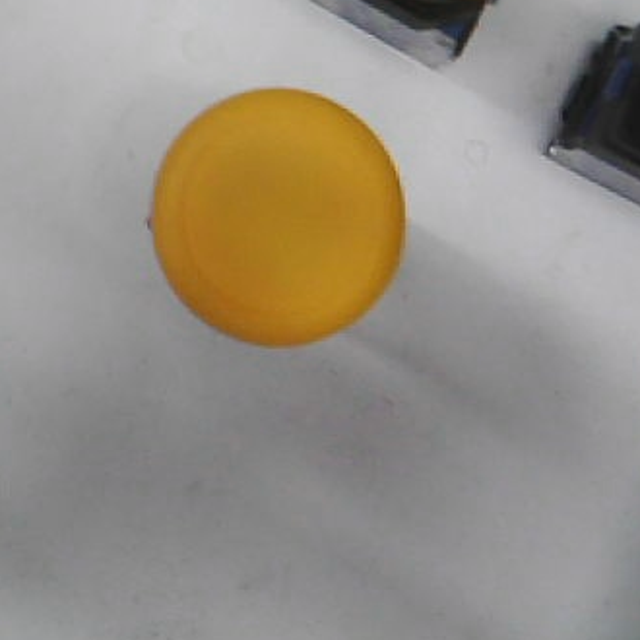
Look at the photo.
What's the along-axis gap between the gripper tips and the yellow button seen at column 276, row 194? 3.6 centimeters.
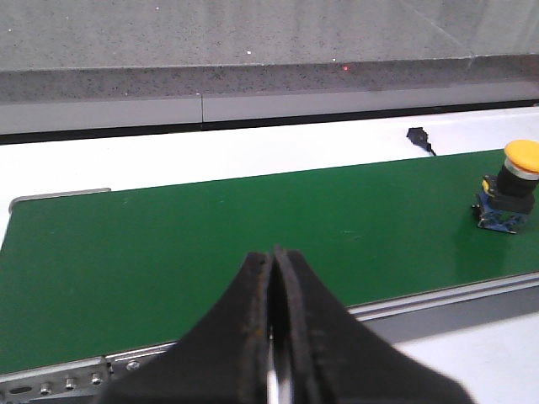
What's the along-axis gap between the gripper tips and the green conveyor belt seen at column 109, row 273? 16.7 centimeters.
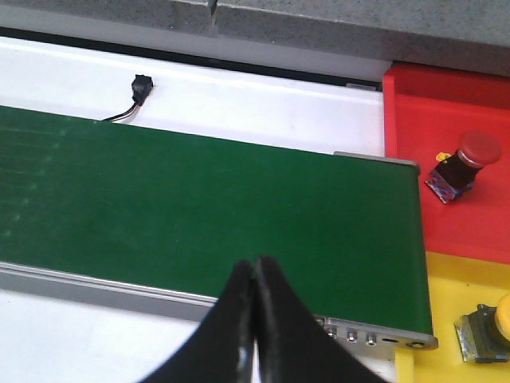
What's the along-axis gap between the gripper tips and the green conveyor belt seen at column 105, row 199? 20.8 centimeters.
